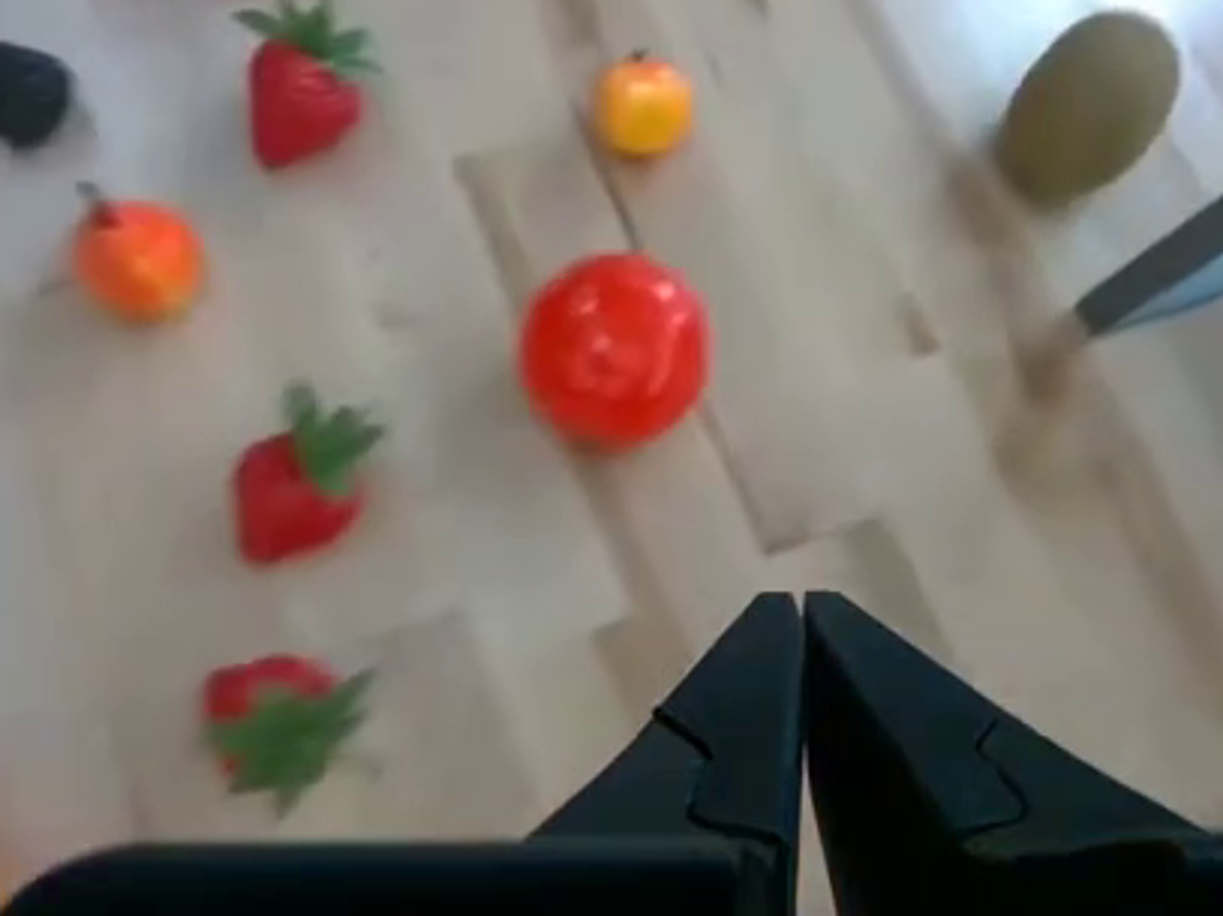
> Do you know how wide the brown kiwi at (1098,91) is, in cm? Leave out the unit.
4.8
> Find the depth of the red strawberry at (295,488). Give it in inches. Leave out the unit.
9.6
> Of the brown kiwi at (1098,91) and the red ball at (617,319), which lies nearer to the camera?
red ball
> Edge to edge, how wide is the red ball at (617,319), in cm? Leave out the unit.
5.2
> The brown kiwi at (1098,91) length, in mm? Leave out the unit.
72
